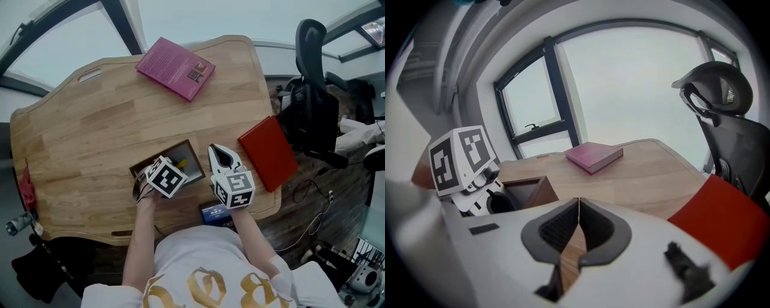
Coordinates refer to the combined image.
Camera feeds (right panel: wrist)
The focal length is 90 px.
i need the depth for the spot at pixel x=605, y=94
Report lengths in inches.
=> The camera is 27.3 in from the spot at pixel x=605, y=94.
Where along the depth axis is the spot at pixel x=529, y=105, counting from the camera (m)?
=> The spot at pixel x=529, y=105 sits about 0.899 m away.
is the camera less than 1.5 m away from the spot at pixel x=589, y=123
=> yes
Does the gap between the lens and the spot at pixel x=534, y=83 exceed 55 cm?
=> yes
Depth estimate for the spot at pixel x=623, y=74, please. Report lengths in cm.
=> The spot at pixel x=623, y=74 sits about 57.7 cm away.
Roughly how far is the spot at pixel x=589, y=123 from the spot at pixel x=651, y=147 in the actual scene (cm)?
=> Close to 61.1 cm.
